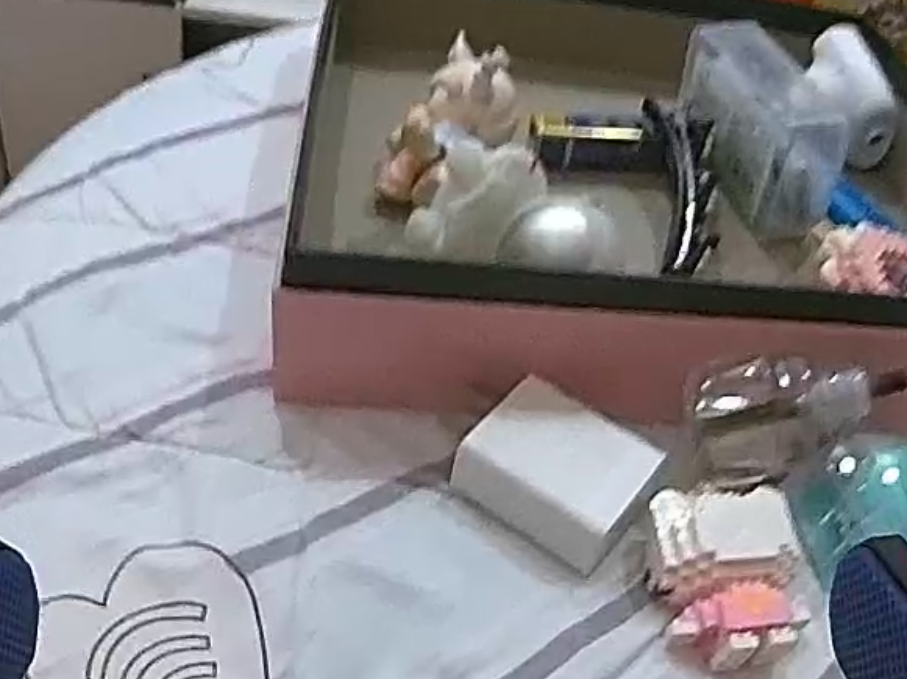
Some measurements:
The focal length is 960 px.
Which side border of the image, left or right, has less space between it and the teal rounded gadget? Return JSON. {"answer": "right"}
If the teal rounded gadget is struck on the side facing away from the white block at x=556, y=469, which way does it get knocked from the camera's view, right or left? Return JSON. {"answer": "left"}
